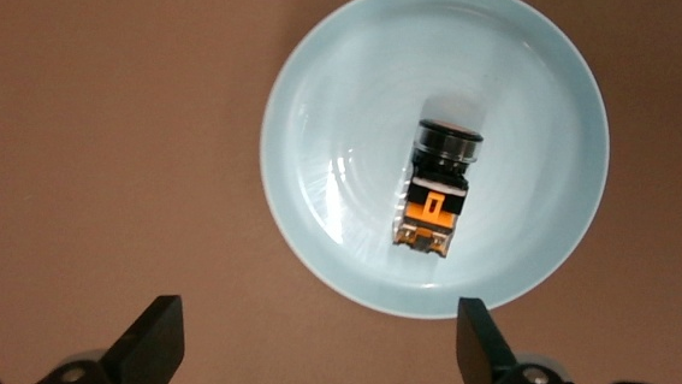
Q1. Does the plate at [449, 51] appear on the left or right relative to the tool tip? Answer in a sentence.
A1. To grasp the plate at [449, 51], the jaws have to slide right.

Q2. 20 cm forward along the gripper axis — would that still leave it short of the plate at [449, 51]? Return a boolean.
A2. False

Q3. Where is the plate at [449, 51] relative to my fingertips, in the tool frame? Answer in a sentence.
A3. The TCP reaches the plate at [449, 51] after a tool-frame translation of 6.4 cm right, 10.6 cm up and 9.9 cm forward.

